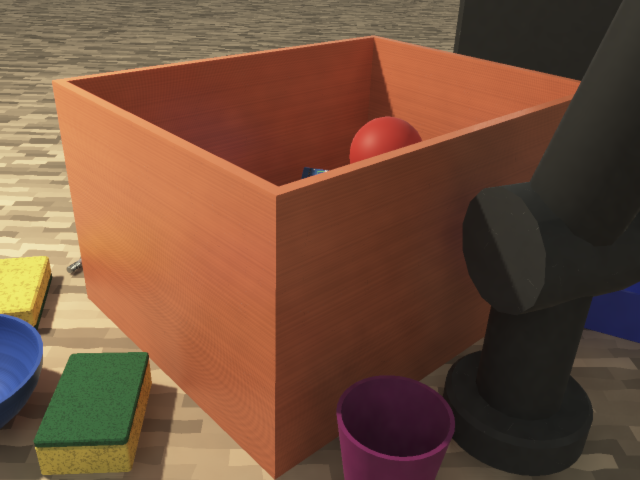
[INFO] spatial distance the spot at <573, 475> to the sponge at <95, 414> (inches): 13.7
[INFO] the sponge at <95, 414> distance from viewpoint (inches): 17.5
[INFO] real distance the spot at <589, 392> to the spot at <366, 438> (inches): 8.7
